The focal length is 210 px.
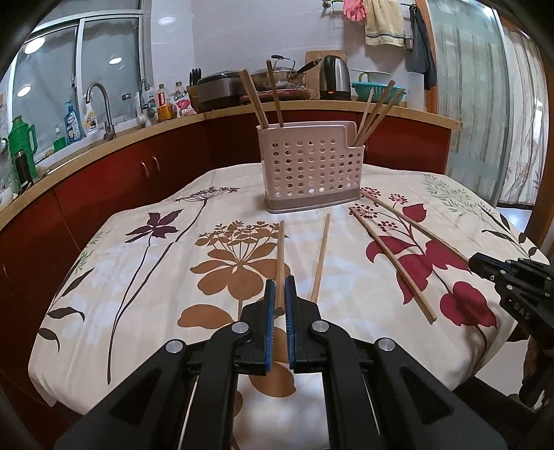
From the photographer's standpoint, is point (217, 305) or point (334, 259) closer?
point (217, 305)

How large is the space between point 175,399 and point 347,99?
3.385ft

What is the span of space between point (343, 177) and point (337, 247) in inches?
5.59

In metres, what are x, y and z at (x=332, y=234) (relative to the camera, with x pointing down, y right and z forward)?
(0.003, 0.079, 0.304)

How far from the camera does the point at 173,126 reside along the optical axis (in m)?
0.746

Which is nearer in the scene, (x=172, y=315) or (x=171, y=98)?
(x=172, y=315)

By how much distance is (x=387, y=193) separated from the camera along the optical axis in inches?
16.03

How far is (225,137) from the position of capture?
0.938 m

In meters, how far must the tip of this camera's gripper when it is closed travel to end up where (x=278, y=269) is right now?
0.118

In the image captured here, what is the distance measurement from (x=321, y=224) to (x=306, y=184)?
7.3 centimetres

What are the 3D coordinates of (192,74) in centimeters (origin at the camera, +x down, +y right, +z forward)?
(-101.6, -55.4, 99.9)

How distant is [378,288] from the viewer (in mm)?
215

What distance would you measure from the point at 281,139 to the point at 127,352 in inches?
13.50

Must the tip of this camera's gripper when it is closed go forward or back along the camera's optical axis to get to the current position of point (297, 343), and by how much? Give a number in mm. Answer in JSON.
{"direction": "back", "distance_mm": 60}

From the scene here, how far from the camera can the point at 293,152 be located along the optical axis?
310mm

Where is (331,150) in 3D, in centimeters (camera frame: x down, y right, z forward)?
(-13.5, 8.7, 32.1)

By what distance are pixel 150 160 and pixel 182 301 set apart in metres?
0.714

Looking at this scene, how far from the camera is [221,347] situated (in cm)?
6.4

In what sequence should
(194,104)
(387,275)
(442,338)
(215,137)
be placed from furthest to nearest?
1. (194,104)
2. (215,137)
3. (387,275)
4. (442,338)

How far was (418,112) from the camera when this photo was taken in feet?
1.740

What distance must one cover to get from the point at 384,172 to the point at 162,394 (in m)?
0.637

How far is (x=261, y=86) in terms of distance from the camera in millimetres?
889

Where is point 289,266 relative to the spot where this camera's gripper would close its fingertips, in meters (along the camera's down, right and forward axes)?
(0.006, 0.014, 0.128)

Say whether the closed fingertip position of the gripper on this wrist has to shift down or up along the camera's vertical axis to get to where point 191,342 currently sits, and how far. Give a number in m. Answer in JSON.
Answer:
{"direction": "down", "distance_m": 0.074}

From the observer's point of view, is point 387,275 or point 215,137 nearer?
point 387,275

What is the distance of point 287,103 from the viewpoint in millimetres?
722

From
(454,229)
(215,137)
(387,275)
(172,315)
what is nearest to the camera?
(172,315)
